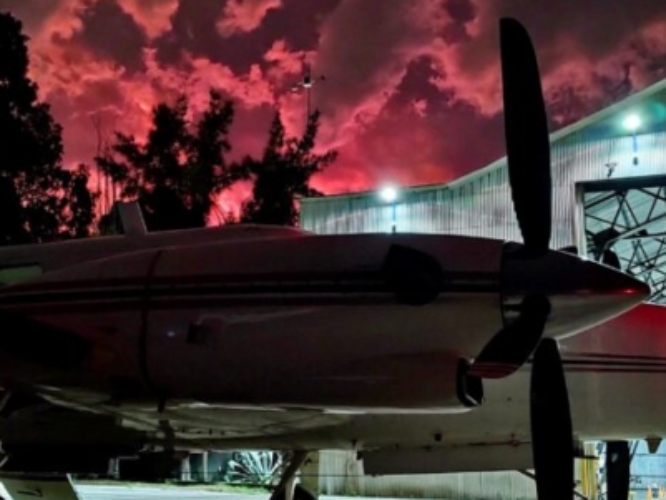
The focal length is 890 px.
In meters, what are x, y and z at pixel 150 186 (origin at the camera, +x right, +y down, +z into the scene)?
(-8.98, -3.10, 43.63)

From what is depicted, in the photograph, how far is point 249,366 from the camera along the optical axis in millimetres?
6703

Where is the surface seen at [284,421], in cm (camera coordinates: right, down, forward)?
(-45, 159, 831)

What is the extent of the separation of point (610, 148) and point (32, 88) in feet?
80.5

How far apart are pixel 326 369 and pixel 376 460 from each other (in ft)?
9.73

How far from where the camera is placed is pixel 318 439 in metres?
9.39

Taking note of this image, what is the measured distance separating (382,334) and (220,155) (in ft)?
128

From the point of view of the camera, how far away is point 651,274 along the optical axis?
113 ft

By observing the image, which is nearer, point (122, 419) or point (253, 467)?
point (122, 419)

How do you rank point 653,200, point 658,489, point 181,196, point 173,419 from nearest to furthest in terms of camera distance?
point 173,419
point 653,200
point 658,489
point 181,196

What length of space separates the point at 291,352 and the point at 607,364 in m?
3.33

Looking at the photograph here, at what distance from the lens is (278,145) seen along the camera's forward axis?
151 ft

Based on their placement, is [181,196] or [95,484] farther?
[181,196]

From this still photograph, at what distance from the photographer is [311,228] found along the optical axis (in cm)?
2609

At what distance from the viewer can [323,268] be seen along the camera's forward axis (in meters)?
6.75

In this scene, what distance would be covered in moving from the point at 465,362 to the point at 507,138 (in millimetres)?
1755

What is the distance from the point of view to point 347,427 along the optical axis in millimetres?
8971

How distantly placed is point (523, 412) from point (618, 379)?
91cm

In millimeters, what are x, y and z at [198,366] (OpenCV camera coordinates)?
(-1027, 887, 6785)

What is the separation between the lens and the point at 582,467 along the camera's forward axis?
64.7ft

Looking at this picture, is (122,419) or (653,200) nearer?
(122,419)

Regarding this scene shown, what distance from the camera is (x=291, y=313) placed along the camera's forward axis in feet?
21.9

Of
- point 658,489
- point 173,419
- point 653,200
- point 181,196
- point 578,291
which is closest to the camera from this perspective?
point 578,291
